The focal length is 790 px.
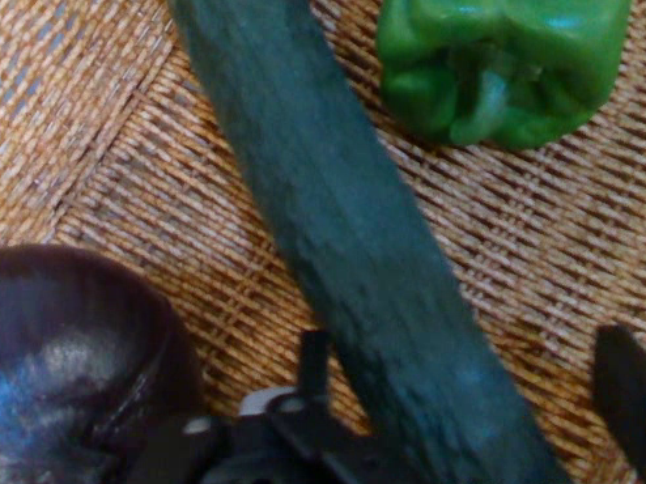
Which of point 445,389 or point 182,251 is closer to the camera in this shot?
point 445,389

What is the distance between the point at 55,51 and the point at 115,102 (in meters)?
0.023

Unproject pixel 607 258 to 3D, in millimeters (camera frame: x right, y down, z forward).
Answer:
(88, 5, 247)

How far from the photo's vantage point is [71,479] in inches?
6.56

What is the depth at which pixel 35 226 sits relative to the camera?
242mm

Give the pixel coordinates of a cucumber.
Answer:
(318, 189)

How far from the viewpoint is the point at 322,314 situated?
0.639 ft

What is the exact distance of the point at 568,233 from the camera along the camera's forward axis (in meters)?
0.248

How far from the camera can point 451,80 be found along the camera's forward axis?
0.223 metres

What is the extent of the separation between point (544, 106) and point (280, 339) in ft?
0.336

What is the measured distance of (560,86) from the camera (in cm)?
21.4

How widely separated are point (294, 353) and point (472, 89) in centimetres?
9.3

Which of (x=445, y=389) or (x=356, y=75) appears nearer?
(x=445, y=389)

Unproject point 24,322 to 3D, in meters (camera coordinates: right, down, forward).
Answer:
(-0.065, 0.018, 0.174)

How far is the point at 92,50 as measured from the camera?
0.243 metres

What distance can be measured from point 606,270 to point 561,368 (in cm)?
3.4

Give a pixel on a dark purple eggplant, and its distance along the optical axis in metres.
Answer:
(26, 385), 0.169 metres

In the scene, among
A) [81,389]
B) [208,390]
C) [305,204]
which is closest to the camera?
[81,389]

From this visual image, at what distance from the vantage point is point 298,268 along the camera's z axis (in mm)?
200
